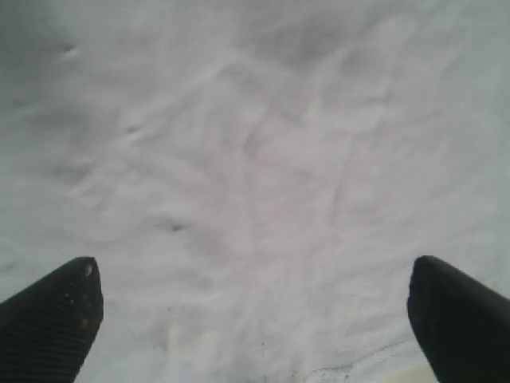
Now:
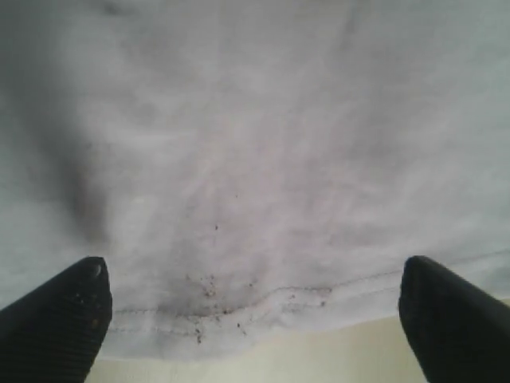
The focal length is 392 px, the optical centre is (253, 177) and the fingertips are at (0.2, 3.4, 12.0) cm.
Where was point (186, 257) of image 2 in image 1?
[245, 366]
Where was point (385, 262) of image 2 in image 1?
[388, 338]
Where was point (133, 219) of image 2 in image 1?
[204, 349]
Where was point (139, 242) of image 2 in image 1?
[210, 362]
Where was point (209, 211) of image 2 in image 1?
[256, 333]
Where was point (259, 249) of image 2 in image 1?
[295, 349]
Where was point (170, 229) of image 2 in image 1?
[230, 350]
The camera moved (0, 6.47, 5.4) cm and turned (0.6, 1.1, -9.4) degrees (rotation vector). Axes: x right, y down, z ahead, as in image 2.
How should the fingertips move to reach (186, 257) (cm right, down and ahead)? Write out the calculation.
Same point in image 1: (245, 366)
Lens distortion: small
With the camera's turn undone = (245, 366) rotated by (-0.6, -1.1, 9.4) degrees = (206, 367)
Parallax in y = 367 - 257 = 110 px
Pixels from centre = 367 - 177 = 190 px
Depth = (focal length * move down - pixels from centre * move ahead) / parallax = (392 * 6.47 - 190 * 5.4) / 110 = (2536.24 - 1026) / 110 = 1510.24 / 110 = 13.7 cm
Right of the camera = (x - centre x) * depth / focal length = (186 - 253) * 13.7 / 392 = -2.3 cm
Down from the camera = (y - centre y) * depth / focal length = (257 - 177) * 13.7 / 392 = 2.8 cm
Offset = (right, down, depth) - fingertips = (-2.3, 2.8, 13.7) - (0.2, 3.4, 12.0) = (-2.5, -0.6, 1.7) cm
Between the fingers? no
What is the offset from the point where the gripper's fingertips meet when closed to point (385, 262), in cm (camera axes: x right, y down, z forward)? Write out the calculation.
Same point in image 1: (388, 338)
Lens distortion: small
With the camera's turn undone = (388, 338) rotated by (-0.6, -1.1, 9.4) degrees = (352, 361)
Parallax in y = 361 - 262 = 99 px
Pixels from centre = 361 - 177 = 184 px
Depth = (focal length * move down - pixels from centre * move ahead) / parallax = (392 * 6.47 - 184 * 5.4) / 99 = (2536.24 - 993.6) / 99 = 1542.64 / 99 = 15.6 cm
Right of the camera = (x - centre x) * depth / focal length = (385 - 253) * 15.6 / 392 = 5.3 cm
Down from the camera = (y - centre y) * depth / focal length = (262 - 177) * 15.6 / 392 = 3.4 cm
Offset = (right, down, depth) - fingertips = (5.3, 3.4, 15.6) - (0.2, 3.4, 12.0) = (5.1, 0.0, 3.6) cm
Between the fingers? no
